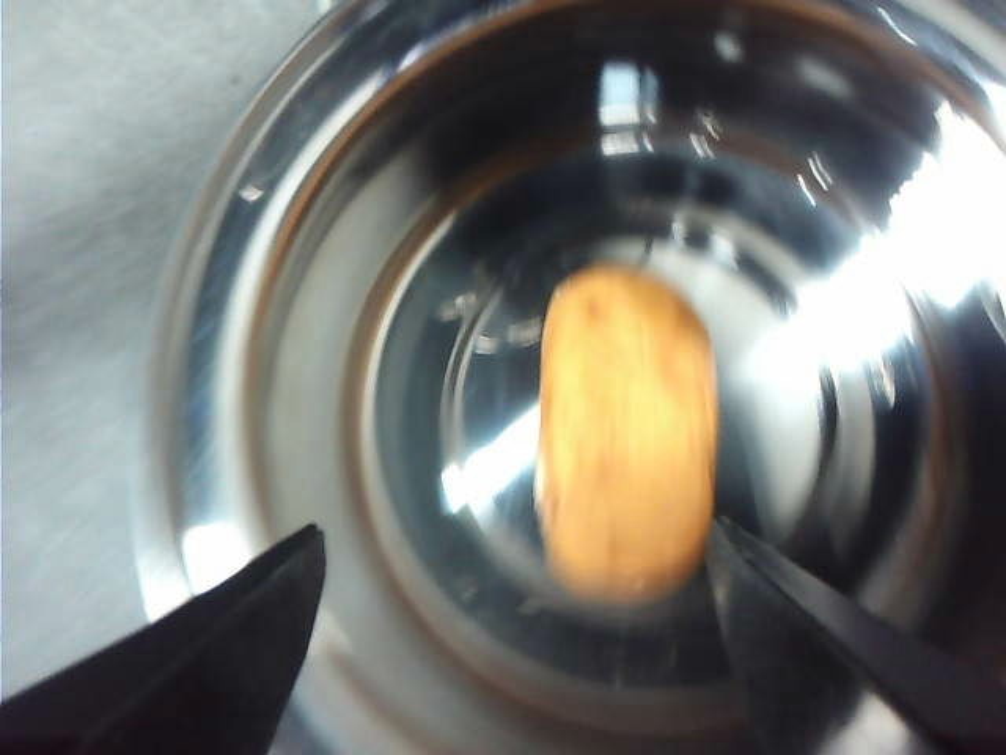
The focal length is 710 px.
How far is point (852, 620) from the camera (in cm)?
9.0
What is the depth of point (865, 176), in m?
0.19
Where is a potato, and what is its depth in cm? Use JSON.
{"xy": [627, 430], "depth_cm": 18.3}
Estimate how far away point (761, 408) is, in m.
0.24
